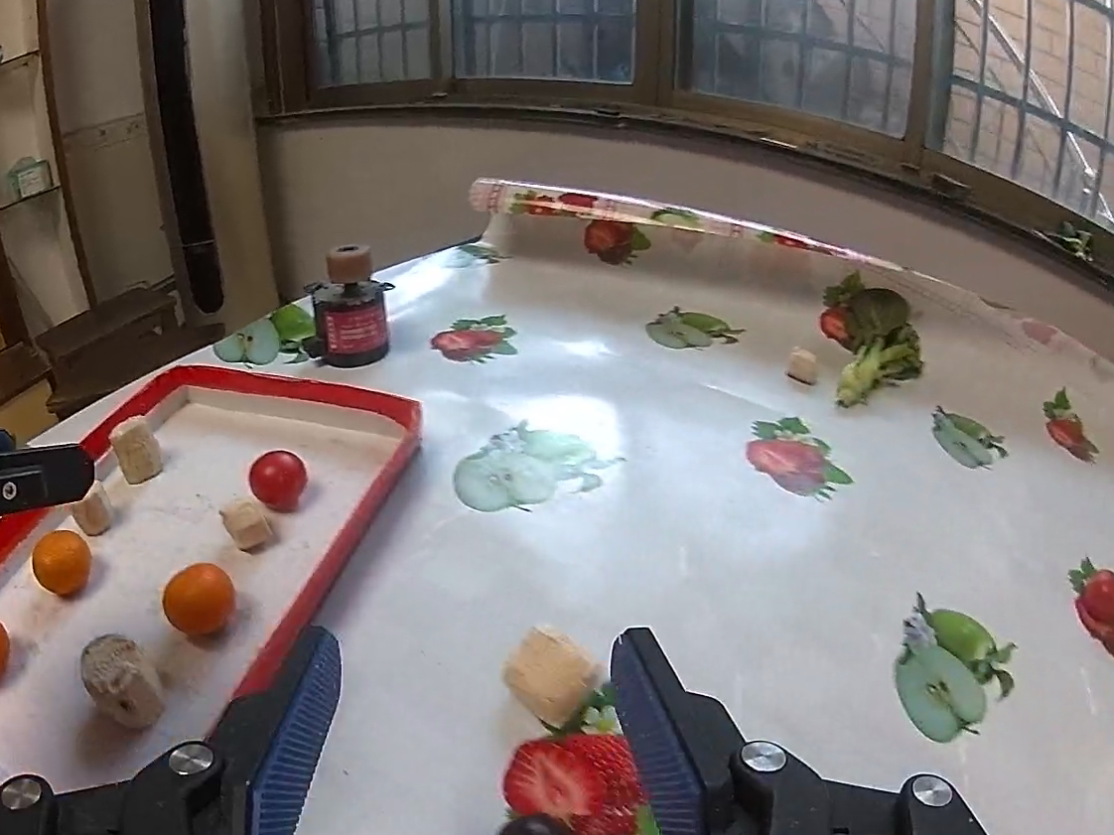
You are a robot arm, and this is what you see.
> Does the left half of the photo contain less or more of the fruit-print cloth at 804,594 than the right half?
less
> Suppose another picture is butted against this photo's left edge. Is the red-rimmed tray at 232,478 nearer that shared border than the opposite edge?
yes
